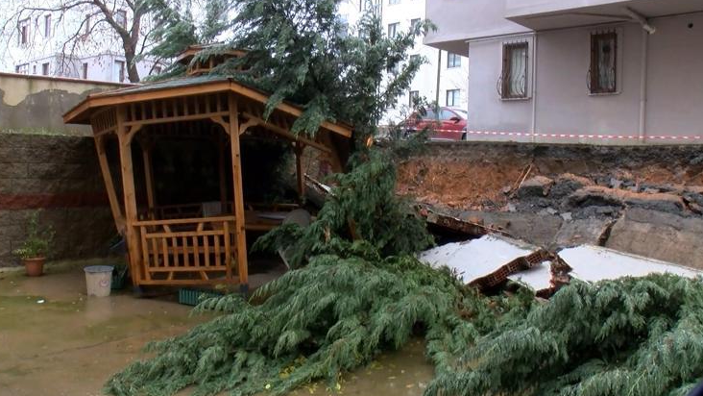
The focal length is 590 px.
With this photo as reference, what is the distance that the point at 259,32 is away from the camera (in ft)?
25.6

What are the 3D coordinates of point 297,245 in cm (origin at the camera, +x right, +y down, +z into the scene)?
(-68, 60, 744)

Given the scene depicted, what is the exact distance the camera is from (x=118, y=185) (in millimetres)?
10565

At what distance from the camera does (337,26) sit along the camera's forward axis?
7.90 m

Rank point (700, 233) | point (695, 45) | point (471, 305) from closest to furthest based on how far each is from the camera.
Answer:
point (471, 305) < point (700, 233) < point (695, 45)

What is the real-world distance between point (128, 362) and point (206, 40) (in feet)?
18.3

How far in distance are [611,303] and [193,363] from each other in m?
3.37

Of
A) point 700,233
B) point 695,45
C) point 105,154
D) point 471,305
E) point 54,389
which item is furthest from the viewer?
point 695,45

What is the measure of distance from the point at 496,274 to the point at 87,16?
16.5m

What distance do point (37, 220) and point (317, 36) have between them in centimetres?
567

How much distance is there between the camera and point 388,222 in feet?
25.0

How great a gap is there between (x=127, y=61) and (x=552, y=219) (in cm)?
1500

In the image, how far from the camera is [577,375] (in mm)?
3503

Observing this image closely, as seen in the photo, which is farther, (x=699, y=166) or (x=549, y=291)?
(x=699, y=166)

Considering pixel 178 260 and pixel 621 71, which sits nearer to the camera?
pixel 178 260

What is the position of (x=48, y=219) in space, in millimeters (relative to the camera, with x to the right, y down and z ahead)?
(-5027, 358, 9855)

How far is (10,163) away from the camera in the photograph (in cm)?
945

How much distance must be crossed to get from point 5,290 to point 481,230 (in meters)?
6.81

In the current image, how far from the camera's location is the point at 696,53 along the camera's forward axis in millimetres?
11003

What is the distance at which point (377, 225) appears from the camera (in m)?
7.56

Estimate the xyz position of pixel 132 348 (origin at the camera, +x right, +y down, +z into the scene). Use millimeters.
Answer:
(-2199, 1506, 5948)

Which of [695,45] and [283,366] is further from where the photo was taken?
[695,45]

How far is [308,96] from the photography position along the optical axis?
803 cm
